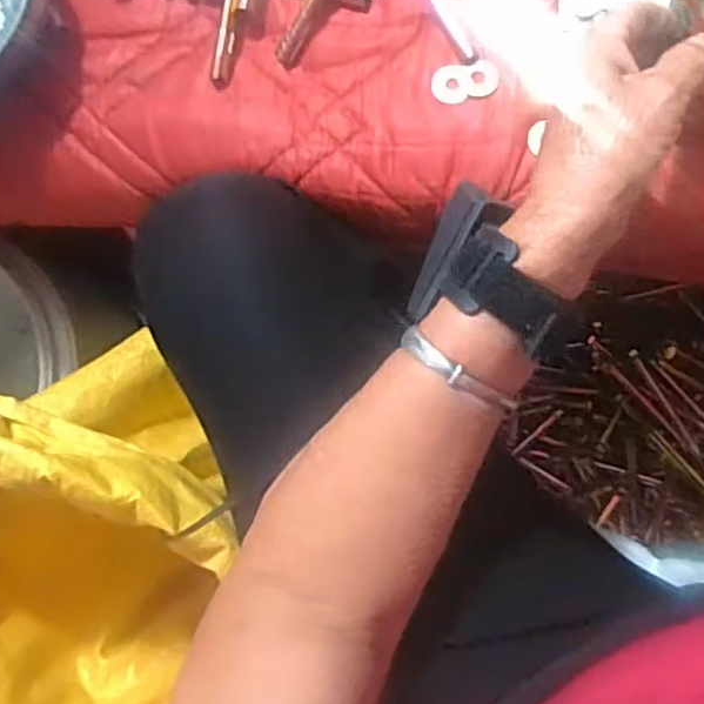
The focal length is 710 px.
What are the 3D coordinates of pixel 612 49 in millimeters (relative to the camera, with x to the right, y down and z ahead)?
(113, -131, 279)

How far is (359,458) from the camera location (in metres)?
0.308

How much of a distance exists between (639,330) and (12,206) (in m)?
0.601

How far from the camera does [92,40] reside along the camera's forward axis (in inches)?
16.37

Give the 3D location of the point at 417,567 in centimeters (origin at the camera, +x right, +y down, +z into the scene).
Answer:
(3.2, 9.2, 32.8)

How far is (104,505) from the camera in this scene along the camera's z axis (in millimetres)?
437

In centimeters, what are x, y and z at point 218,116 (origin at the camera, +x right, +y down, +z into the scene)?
(-7.3, -13.5, 39.7)

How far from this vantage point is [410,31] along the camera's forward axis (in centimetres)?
37.8

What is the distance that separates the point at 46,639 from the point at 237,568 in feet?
1.144

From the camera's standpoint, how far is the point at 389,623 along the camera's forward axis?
328 millimetres

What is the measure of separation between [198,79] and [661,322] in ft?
1.814

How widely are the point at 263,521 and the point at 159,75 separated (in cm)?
25.7

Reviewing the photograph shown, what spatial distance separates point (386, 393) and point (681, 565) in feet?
0.930

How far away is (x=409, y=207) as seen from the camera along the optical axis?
0.384 meters

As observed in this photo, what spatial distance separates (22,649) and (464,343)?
0.456 meters

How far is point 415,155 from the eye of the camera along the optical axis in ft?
1.225

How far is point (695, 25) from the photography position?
11.74 inches

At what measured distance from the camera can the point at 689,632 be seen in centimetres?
34.9
